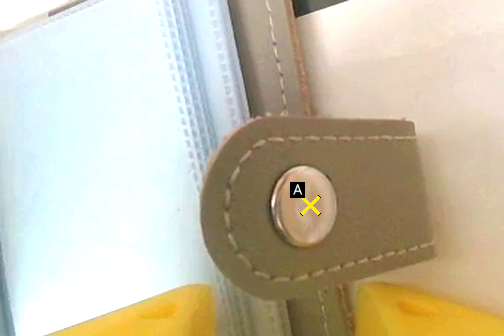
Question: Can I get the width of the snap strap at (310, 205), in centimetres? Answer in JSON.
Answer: {"value_cm": 2.1}

